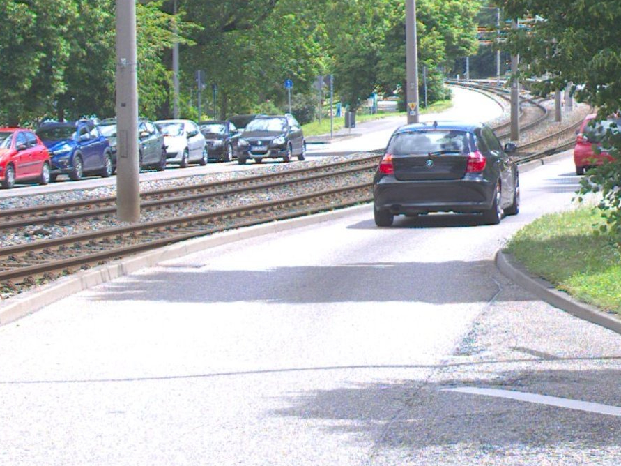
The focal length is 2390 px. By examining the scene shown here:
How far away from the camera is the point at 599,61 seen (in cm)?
2213

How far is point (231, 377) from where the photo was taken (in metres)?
13.9

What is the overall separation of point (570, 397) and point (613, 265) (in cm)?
807

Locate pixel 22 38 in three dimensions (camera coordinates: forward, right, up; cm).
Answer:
(6425, -772, 517)

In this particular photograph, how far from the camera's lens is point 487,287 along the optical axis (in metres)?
21.5

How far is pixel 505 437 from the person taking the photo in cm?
1125

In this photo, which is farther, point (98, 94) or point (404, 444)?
point (98, 94)

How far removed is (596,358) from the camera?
603 inches

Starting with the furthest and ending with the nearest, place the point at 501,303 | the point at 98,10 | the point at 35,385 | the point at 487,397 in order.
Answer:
the point at 98,10, the point at 501,303, the point at 35,385, the point at 487,397

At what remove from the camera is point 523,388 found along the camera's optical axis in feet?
44.4

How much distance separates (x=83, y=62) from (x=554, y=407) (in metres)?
56.0

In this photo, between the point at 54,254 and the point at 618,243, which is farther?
the point at 54,254

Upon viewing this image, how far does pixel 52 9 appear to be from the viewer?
214 ft

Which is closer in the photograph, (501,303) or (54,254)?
(501,303)

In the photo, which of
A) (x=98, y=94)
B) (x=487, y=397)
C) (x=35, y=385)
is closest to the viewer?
(x=487, y=397)

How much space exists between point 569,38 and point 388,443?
11541mm

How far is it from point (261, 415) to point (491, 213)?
2011 cm

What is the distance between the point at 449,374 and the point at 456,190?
55.8 feet

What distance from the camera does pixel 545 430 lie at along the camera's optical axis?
1164 cm

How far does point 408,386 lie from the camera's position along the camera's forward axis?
44.4ft

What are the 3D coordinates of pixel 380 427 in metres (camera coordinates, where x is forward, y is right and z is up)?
(11.73, 0.34, -0.94)

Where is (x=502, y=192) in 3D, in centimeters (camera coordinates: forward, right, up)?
(3153, 255, 52)

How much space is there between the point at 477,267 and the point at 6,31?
136ft
